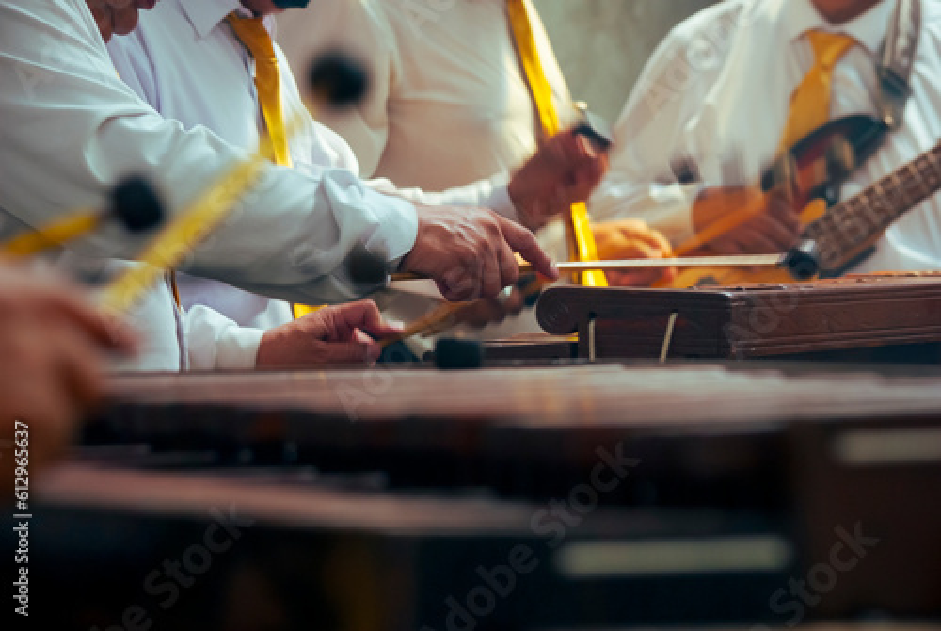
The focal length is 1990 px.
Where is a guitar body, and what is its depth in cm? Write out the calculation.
Position in the image: (806, 187)
Opposite edges: (685, 287), (872, 117)
Apparent size = sqrt((872 - 685)^2 + (287 - 117)^2) = 253 px
True size: about 43.9 cm
Distance = focal length * true size / apparent size = 1990 * 43.9 / 253 = 345.3 cm
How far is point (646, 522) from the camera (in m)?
1.368
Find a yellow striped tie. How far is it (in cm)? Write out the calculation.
Position in the image: (266, 93)
Opposite edges: (251, 17), (311, 311)
Apparent size = sqrt((311 - 251)^2 + (311 - 17)^2) = 300 px
True size: about 37.2 cm
Distance = focal length * true size / apparent size = 1990 * 37.2 / 300 = 246.8 cm
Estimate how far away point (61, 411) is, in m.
1.258
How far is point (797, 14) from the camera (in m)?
3.730
